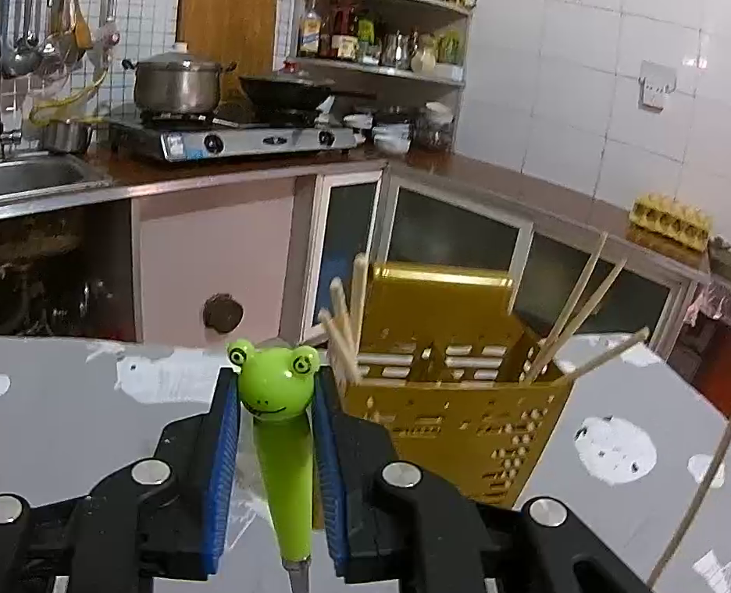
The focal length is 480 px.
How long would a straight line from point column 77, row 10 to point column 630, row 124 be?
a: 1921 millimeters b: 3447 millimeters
a
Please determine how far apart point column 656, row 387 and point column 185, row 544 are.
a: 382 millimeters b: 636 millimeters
b
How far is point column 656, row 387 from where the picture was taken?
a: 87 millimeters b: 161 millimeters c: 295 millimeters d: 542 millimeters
d
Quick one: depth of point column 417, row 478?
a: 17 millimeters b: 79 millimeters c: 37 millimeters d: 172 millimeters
b
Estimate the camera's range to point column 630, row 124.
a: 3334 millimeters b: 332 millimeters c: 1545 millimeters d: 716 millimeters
c
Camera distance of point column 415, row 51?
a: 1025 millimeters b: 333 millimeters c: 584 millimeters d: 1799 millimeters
d
